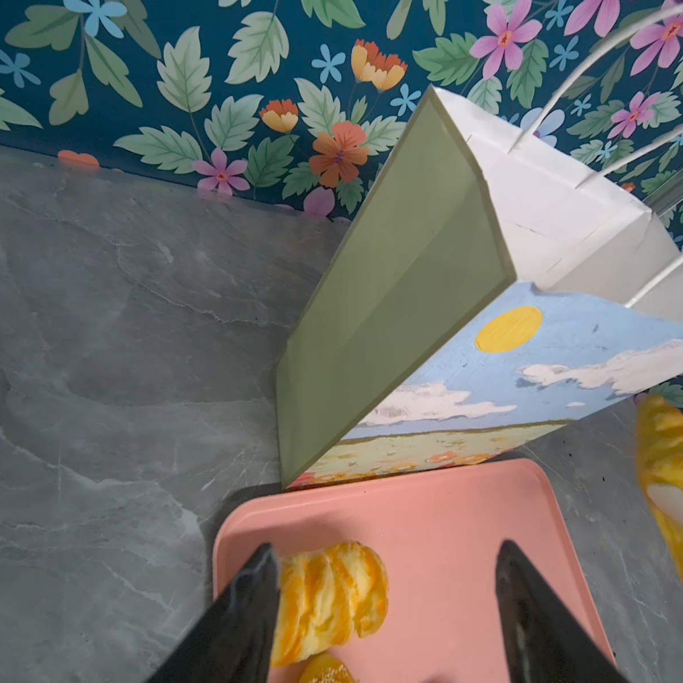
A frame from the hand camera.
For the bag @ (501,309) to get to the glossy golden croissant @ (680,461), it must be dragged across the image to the right.
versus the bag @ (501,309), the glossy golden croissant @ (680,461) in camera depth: farther
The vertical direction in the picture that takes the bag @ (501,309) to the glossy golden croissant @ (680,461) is down.
